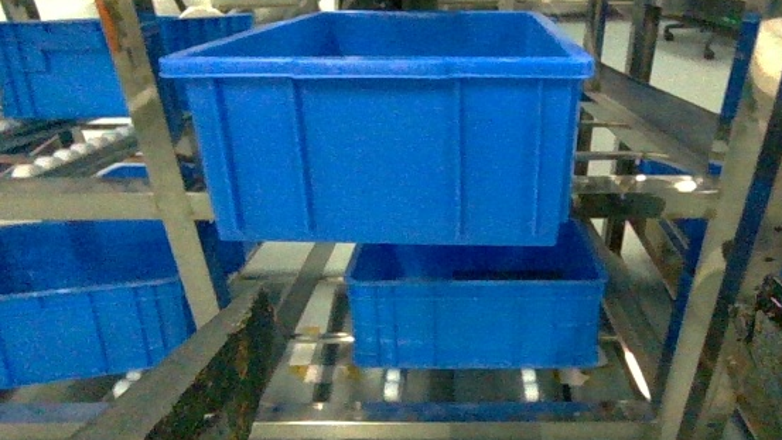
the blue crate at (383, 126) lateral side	Left
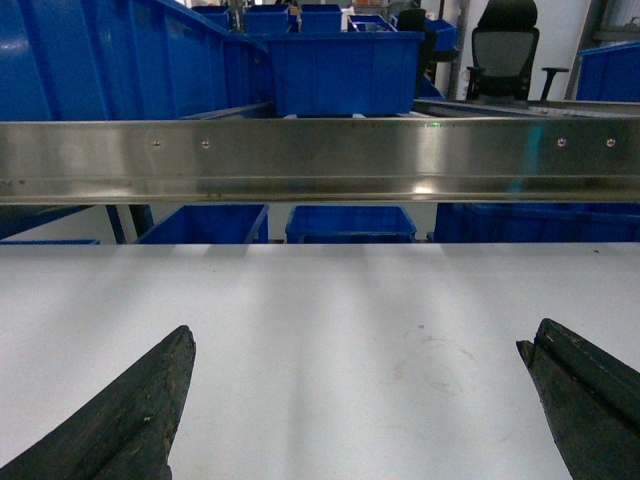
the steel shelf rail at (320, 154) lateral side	Left
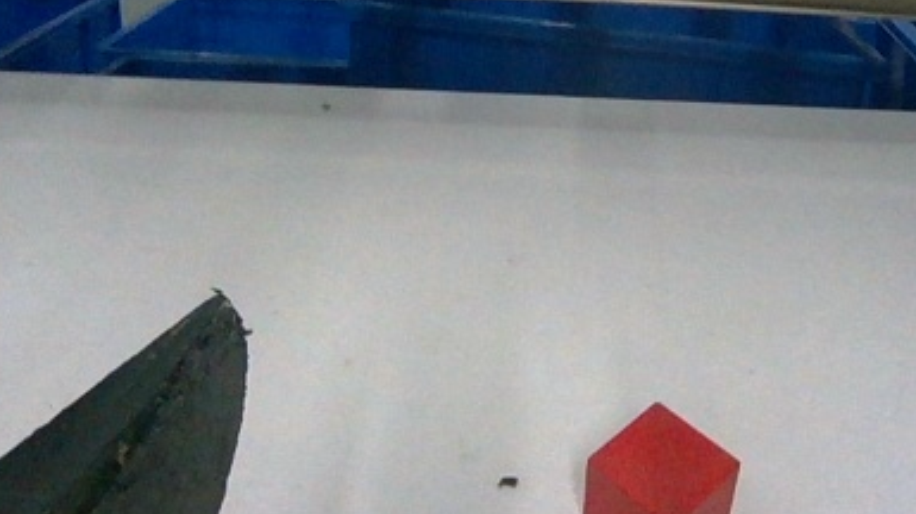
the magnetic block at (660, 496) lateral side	Right
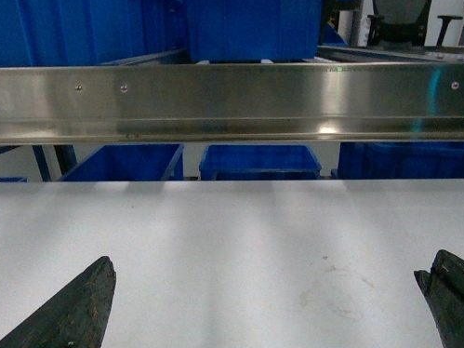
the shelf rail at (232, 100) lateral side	Left
